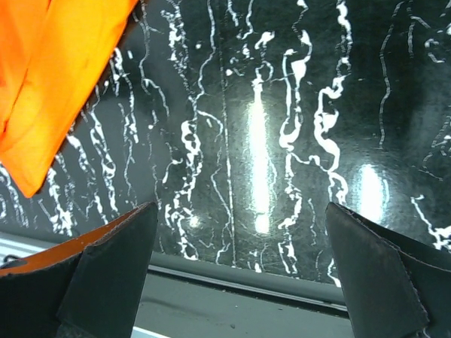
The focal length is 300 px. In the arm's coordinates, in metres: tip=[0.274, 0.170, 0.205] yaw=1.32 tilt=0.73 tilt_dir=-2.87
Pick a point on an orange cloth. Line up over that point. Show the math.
Orange cloth: at (61, 32)
Spot straight below the gripper: (315, 147)
Offset right in the picture ≈ -0.351 m
Offset up in the picture ≈ 0.142 m
Picture right, in the arm's axes = (cos(yaw), sin(yaw)) = (cos(1.32), sin(1.32)) = (0.248, 0.969)
Picture up, in the arm's axes = (-sin(yaw), cos(yaw)) = (-0.969, 0.248)
Move = offset right · picture right + offset up · picture up = -0.351 · (0.248, 0.969) + 0.142 · (-0.969, 0.248) = (-0.225, -0.305) m
Goal = tip + move = (0.274, 0.170) + (-0.225, -0.305) = (0.049, -0.135) m
Distance to move = √((-0.225)² + (-0.305)²) = 0.379 m
Lined up to begin with (within 0.02 m)? 0.379 ≥ 0.02, so no
